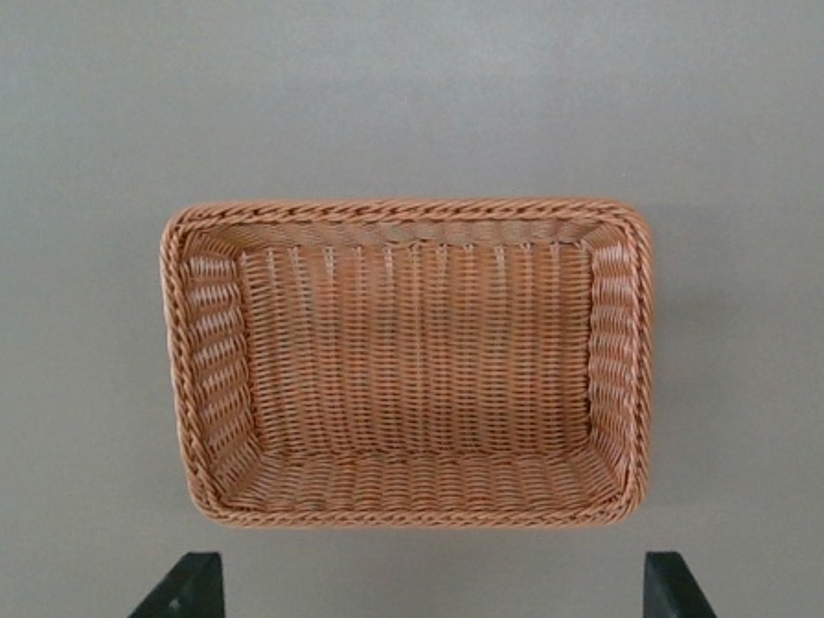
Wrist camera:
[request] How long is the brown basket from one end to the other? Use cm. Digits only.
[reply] 33.5
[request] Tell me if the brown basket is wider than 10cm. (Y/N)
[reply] Y
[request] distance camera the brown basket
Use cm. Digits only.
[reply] 56.0
